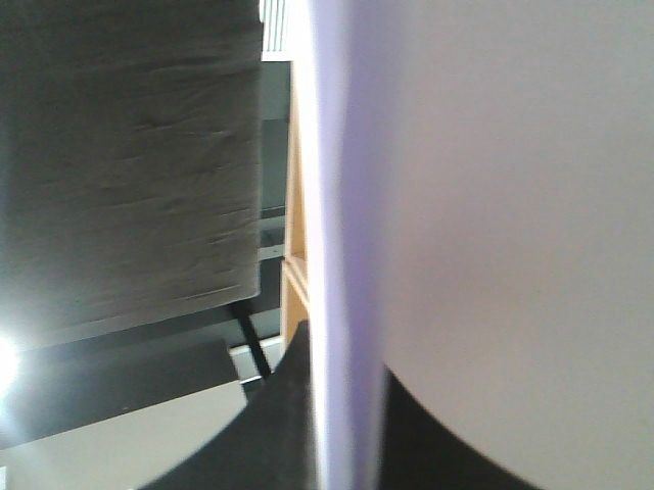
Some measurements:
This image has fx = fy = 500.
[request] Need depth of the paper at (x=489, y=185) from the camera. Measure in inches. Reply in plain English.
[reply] The paper at (x=489, y=185) sits 9.8 in from the camera.
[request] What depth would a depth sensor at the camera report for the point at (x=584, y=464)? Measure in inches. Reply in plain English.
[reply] The depth of the point at (x=584, y=464) is 10.3 in.
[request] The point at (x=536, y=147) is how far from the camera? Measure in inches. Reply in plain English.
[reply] The photo places the point at (x=536, y=147) at a depth of 9.4 in.
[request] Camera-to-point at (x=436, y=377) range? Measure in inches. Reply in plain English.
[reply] From the viewpoint of this photo, the point at (x=436, y=377) is 10.3 in away.
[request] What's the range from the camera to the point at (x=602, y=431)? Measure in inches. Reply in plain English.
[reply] From the viewpoint of this photo, the point at (x=602, y=431) is 10.0 in away.
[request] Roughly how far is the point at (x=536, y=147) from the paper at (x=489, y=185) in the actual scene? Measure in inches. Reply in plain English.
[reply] Measured in 3D, the distance from the point at (x=536, y=147) to the paper at (x=489, y=185) is 1.1 in.
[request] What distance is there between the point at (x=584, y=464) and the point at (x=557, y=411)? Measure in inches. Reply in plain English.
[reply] The estimated distance from the point at (x=557, y=411) to the point at (x=584, y=464) is 1.2 in.
